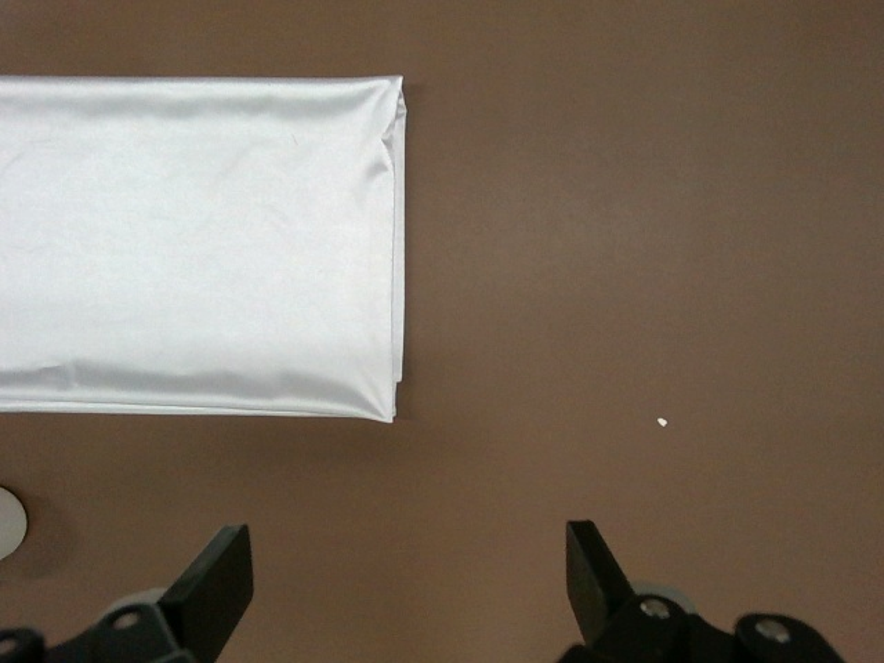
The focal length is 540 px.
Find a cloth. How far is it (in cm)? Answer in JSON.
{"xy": [203, 241], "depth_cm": 56.0}
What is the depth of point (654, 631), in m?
0.097
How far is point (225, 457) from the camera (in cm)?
58.7
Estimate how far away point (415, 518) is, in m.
0.587
